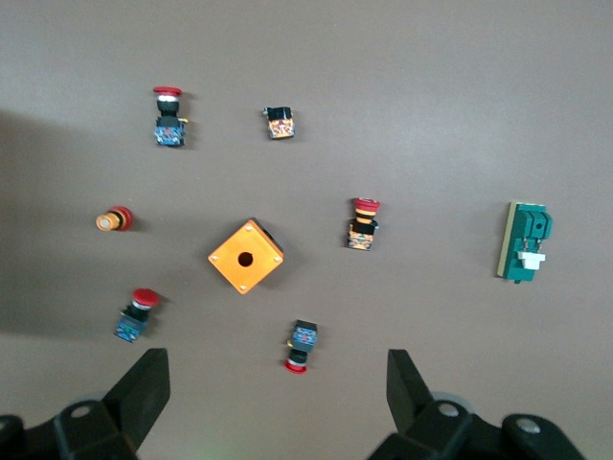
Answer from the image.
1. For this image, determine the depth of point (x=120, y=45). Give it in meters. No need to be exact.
0.51 m.
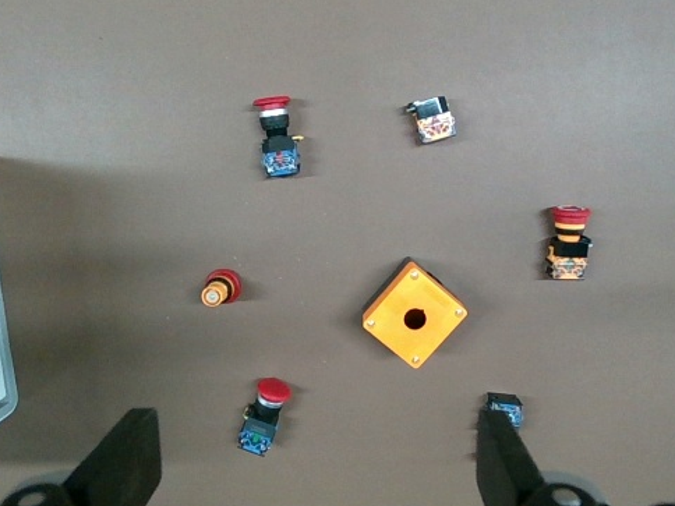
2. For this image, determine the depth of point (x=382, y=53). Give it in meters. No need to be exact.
0.54 m.
